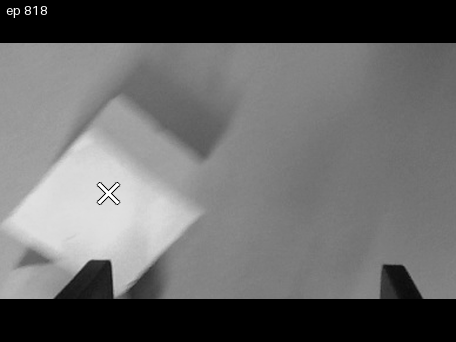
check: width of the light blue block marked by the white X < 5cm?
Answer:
No
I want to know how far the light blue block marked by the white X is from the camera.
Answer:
19.6cm
